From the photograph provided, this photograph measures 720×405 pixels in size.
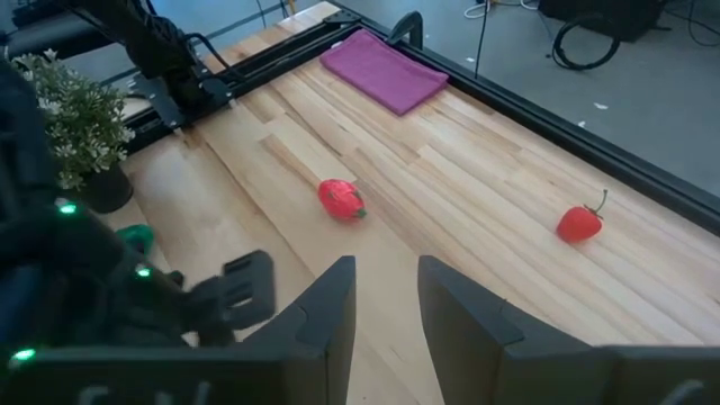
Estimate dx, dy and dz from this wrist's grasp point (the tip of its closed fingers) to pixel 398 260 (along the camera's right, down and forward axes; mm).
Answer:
(40, 50, 337)

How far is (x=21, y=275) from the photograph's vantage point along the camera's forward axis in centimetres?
15.8

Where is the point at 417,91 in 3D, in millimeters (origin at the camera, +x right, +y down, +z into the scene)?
(103, -191, 618)

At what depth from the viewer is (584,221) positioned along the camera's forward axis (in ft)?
1.376

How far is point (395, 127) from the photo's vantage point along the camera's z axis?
58.6 centimetres

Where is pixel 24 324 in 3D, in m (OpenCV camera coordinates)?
(-0.139, 0.050, 0.151)

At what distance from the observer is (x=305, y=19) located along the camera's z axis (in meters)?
0.807

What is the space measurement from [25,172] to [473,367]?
7.83 inches

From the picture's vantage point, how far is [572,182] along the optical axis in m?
0.490

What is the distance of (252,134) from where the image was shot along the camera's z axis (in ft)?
1.997

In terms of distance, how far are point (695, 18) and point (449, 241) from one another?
2.651 m

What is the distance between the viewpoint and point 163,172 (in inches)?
22.70

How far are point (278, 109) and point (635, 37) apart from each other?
2339 mm

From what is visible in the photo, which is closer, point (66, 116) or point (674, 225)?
point (66, 116)

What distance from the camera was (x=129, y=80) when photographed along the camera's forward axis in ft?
2.380

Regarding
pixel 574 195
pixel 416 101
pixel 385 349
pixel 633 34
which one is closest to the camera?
pixel 385 349

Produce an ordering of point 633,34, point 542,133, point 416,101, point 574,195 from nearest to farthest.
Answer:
point 574,195 < point 542,133 < point 416,101 < point 633,34

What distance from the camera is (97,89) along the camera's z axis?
1.467 feet

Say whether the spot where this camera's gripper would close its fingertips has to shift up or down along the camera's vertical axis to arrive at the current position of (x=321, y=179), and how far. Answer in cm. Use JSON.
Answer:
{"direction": "up", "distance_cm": 5.5}

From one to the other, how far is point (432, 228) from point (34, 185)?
0.391 m

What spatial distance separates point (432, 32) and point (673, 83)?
1.310 metres

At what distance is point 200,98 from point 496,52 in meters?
1.975

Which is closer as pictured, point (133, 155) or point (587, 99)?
point (133, 155)

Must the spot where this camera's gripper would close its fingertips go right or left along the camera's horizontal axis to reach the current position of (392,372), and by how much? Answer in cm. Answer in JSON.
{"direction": "right", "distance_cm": 2.5}

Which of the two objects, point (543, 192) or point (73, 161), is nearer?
point (73, 161)

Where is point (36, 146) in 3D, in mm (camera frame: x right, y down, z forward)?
(-151, -27, 169)

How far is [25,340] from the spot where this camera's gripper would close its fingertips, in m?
0.157
